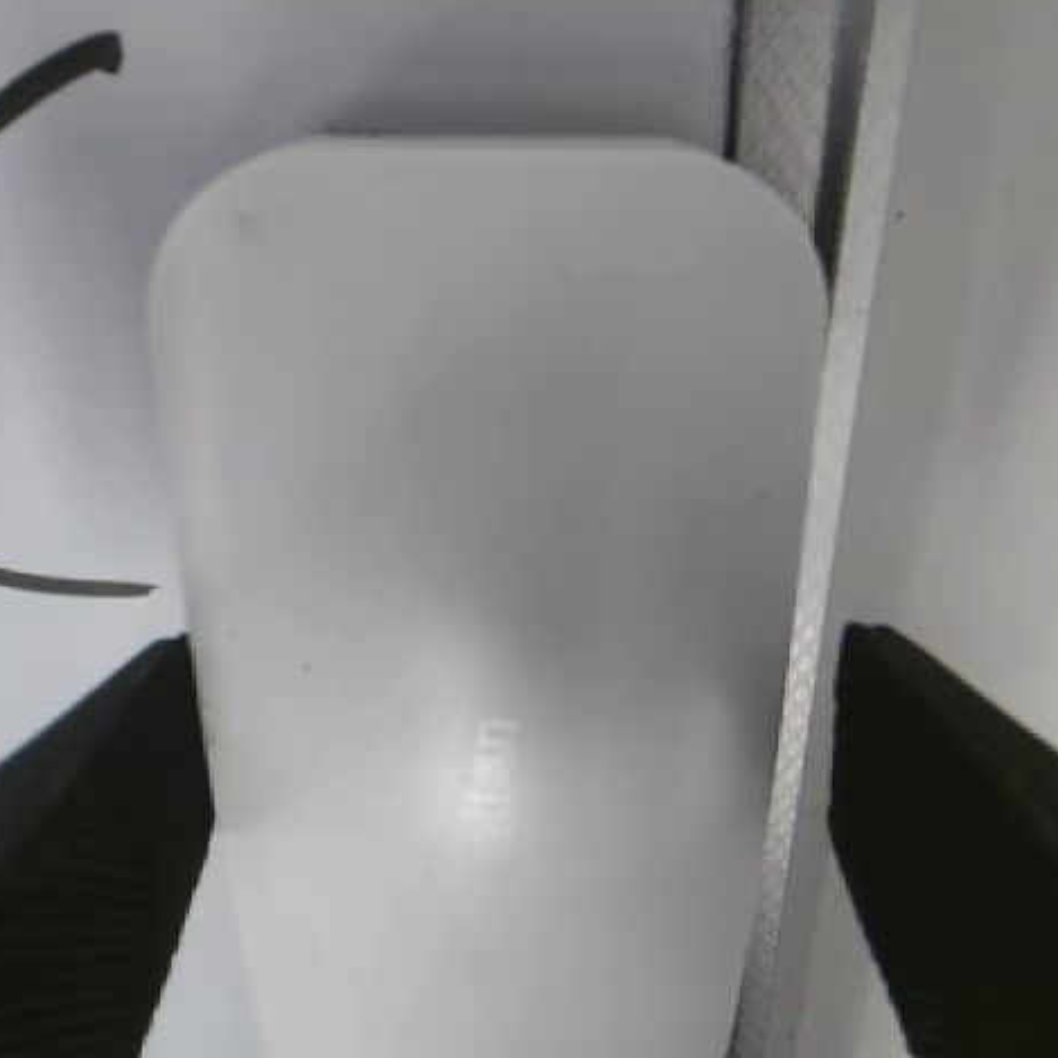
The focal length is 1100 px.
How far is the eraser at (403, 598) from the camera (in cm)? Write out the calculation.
Real span: about 6.0 cm
Edge pixels: (188, 598), (790, 598)
Span in pixels = 790 - 188 = 602 px
Distance from the camera = focal length * real span / span in pixels = 1100 * 6.0 / 602 = 11.0 cm
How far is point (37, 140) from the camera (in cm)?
12.3
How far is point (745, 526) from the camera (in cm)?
10.8
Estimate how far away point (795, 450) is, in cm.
10.5
